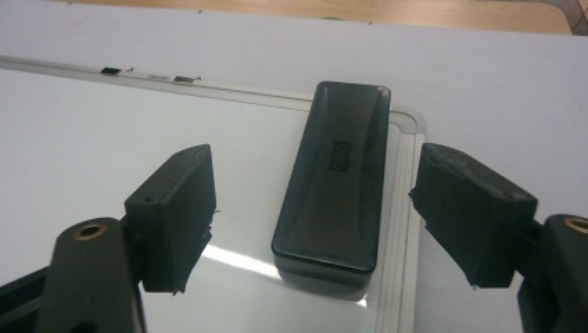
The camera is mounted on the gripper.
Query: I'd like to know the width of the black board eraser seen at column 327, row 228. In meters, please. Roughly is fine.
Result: Something like 0.05 meters.
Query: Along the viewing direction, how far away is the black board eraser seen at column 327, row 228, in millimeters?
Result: Around 147 millimeters.
